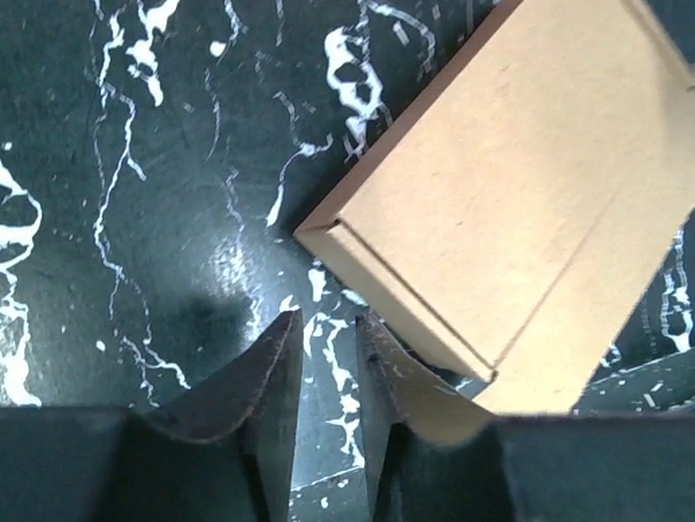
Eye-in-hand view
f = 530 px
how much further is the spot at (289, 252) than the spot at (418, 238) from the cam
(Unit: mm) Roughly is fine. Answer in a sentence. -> The additional distance from the camera to the spot at (289, 252), beyond the spot at (418, 238), is 32 millimetres.
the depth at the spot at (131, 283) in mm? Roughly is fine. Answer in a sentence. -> The photo places the spot at (131, 283) at a depth of 209 millimetres.
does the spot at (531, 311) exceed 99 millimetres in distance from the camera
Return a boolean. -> True
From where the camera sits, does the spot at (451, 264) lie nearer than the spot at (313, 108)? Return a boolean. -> True
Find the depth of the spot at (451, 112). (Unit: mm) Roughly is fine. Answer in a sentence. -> From the look of it, the spot at (451, 112) is 205 millimetres from the camera.
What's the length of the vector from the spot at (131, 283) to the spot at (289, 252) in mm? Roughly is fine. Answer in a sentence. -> The distance of the spot at (131, 283) from the spot at (289, 252) is about 67 millimetres.
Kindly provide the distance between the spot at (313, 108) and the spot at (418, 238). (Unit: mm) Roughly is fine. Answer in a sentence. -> The distance separating the spot at (313, 108) and the spot at (418, 238) is roughly 84 millimetres.
